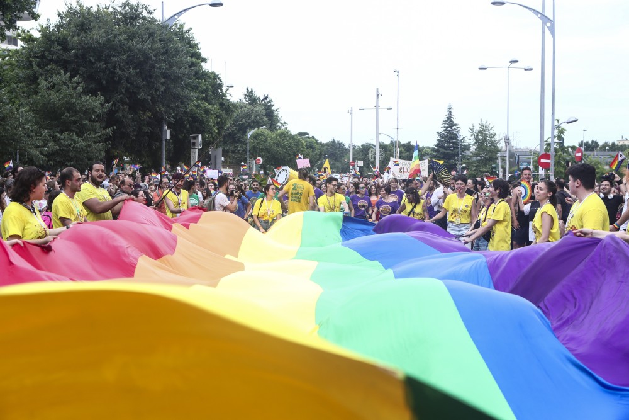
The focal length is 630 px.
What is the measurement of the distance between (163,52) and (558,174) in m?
32.1

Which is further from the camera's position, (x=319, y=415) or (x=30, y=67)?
(x=30, y=67)

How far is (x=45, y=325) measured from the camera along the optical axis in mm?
2592

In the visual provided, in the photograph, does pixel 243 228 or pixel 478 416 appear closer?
pixel 478 416

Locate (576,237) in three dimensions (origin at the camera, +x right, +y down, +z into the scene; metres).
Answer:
(2.29, 0.24, 5.51)

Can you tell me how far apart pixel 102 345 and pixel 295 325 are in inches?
33.1

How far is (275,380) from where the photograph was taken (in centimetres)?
257

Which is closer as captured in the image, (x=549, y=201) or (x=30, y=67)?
(x=549, y=201)

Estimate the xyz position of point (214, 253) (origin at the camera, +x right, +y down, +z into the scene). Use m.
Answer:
(-1.23, 0.53, 7.75)

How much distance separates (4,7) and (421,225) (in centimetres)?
1473

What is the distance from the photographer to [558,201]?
464 inches

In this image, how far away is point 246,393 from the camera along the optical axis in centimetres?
265

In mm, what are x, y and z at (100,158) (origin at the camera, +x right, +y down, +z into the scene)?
(-8649, -2083, 25438)

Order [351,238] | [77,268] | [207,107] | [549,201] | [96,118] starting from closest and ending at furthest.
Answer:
[77,268]
[549,201]
[351,238]
[96,118]
[207,107]

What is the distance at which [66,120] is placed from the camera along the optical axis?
24.4 meters

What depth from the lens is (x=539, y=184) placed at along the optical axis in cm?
817

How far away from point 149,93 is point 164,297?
2755 cm

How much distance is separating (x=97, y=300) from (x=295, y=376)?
0.85m

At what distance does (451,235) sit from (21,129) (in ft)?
47.7

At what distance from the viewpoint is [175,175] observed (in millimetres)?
11289

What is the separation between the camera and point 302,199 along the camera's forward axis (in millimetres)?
12711

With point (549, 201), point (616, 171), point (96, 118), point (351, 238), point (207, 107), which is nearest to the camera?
point (549, 201)

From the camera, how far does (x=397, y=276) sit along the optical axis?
608cm
